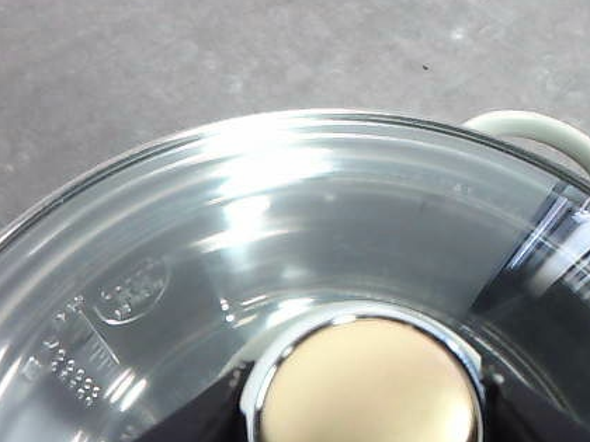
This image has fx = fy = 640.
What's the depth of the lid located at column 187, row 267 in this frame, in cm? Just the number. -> 20.6
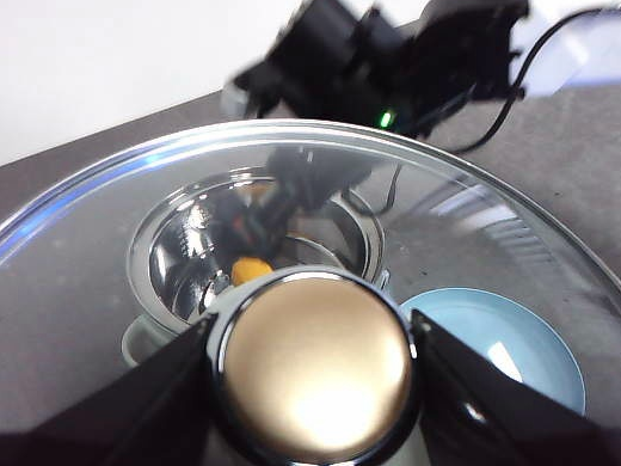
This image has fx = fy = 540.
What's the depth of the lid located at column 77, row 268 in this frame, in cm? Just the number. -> 20.8
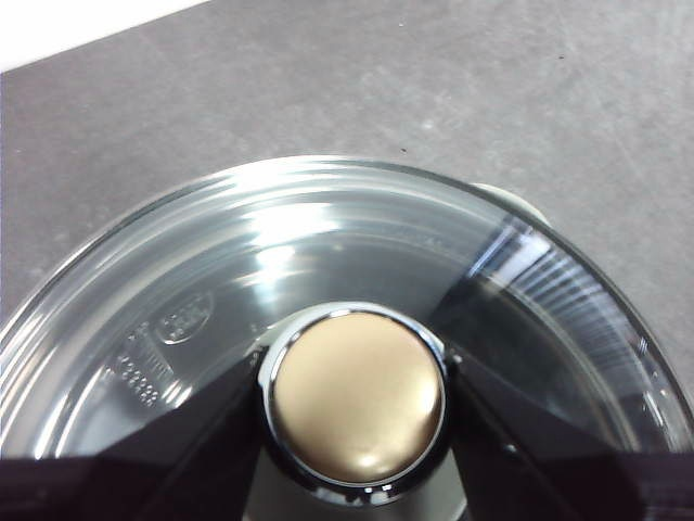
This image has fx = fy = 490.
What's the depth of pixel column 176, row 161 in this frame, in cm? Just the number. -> 40.7
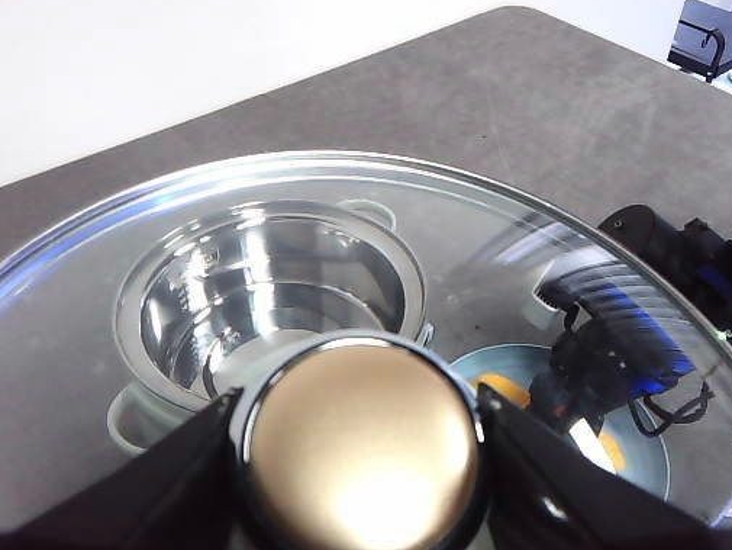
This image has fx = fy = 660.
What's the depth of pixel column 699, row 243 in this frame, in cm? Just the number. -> 48.4
